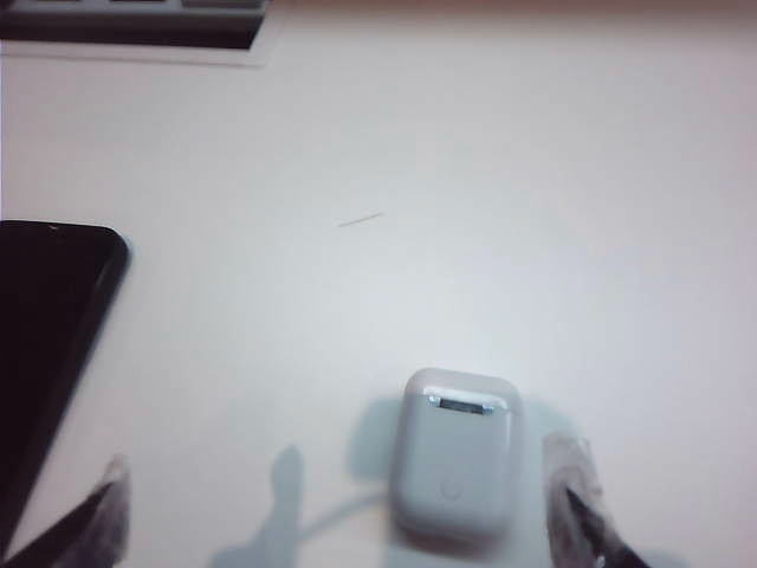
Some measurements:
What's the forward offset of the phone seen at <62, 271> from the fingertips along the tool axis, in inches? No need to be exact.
6 in.
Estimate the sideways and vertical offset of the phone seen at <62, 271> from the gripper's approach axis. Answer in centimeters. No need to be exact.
Shift 14 cm left and 4 cm down.
